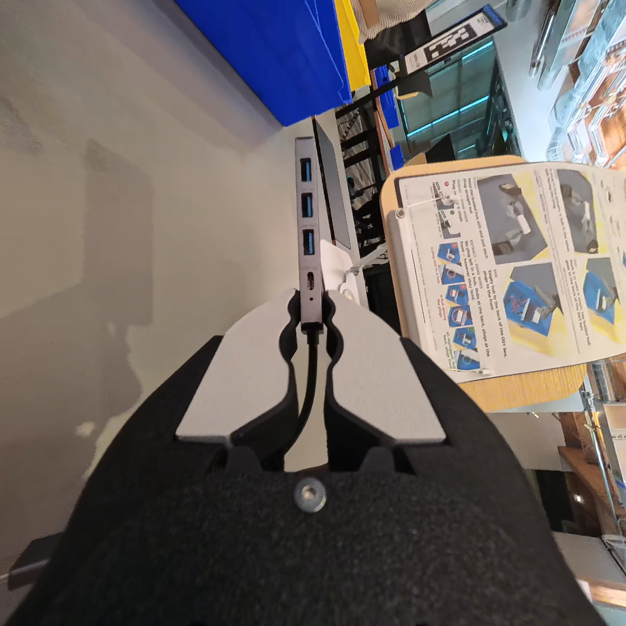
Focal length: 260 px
the spot at (240, 193) ↔ the spot at (490, 449) distance (inches) = 11.3
spatial distance the spot at (247, 480) to the spot at (585, 408) (inches) = 260.4
nearer of the spot at (240, 193) and the spot at (490, 449) = spot at (490, 449)
sensor-to-spot at (585, 408) distance (inches) = 176.2
depth margin the spot at (590, 124) over the spot at (617, 195) (inches) = 121.7
